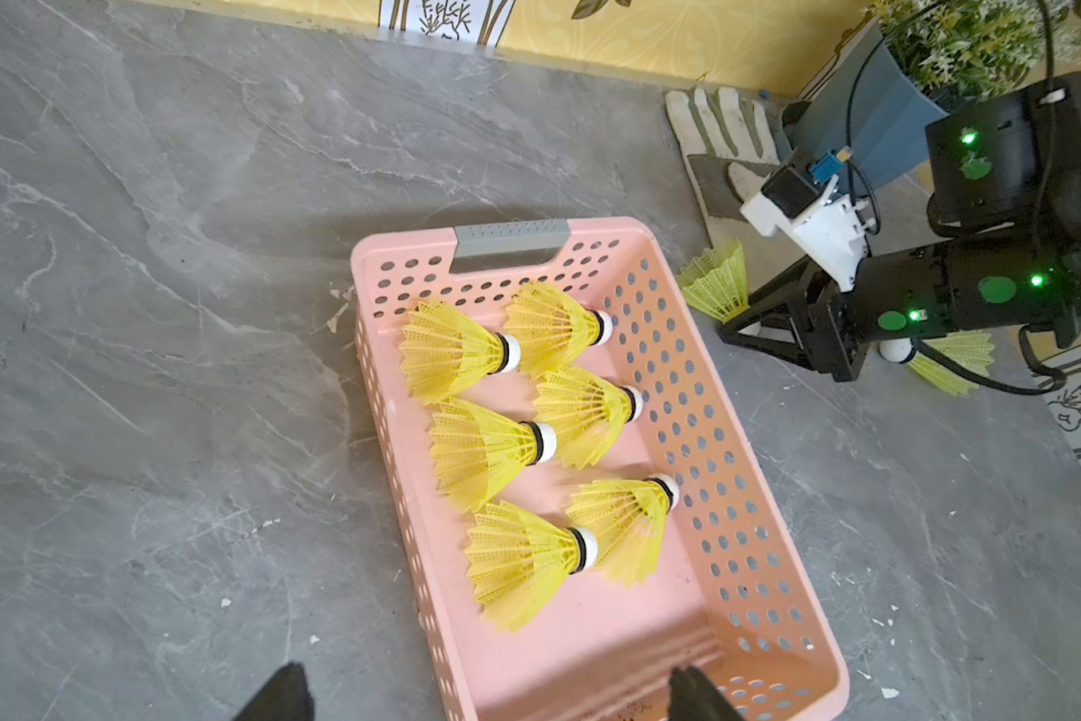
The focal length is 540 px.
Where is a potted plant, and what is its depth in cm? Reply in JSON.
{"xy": [967, 53], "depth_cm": 46.2}
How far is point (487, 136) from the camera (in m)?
0.470
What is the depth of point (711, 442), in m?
0.347
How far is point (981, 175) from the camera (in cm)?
28.5
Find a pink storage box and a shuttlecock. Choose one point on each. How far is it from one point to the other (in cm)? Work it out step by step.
Pink storage box: at (552, 692), depth ≈ 31.9 cm
Shuttlecock: at (526, 556), depth ≈ 29.9 cm
Offset in the image plane ≈ 8.4 cm
Depth offset = 31.9 − 29.9 = 2.0 cm
Straight-line distance = √(offset in the image plane² + depth offset²) = √(8.4² + 2.0²) = 8.6 cm
